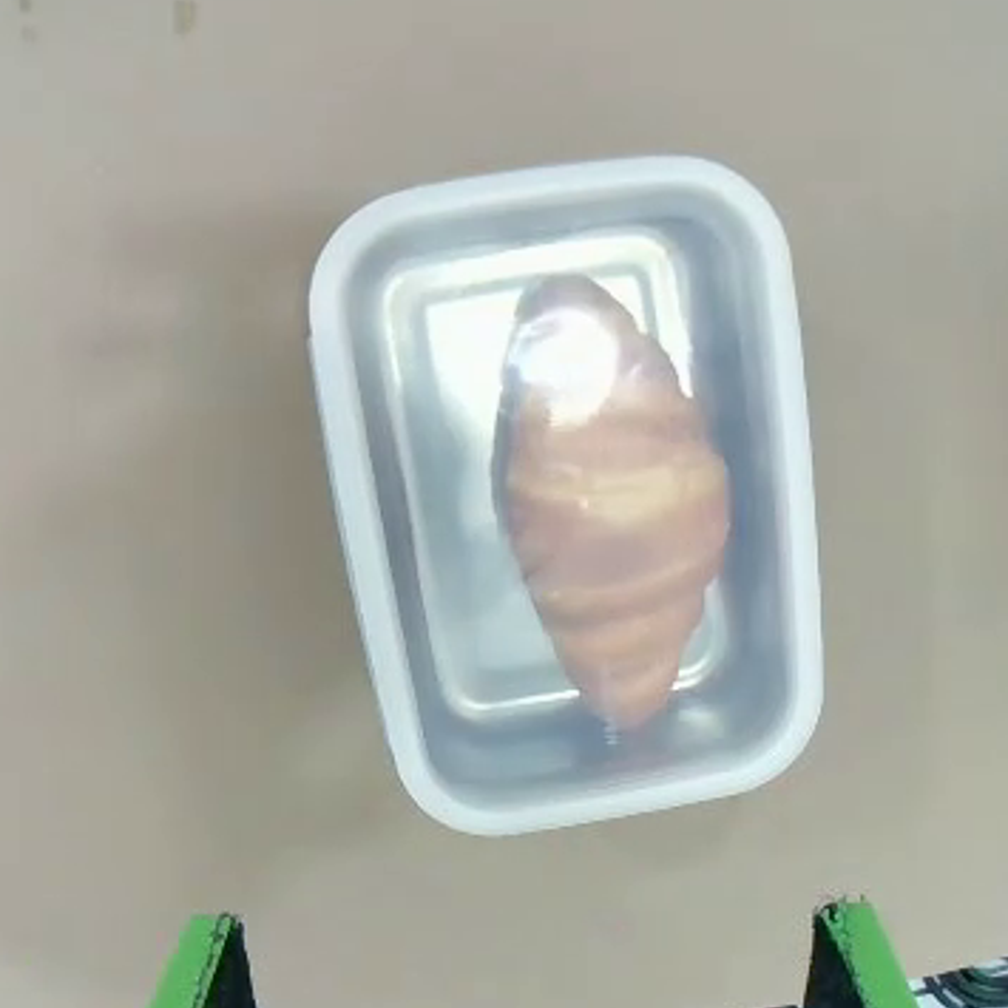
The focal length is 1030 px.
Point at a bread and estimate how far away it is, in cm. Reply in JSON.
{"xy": [606, 472], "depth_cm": 29.3}
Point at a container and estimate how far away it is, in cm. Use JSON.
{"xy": [486, 310], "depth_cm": 32.0}
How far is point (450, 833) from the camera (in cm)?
38.3
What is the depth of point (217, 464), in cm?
33.0
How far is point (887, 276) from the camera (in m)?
0.324
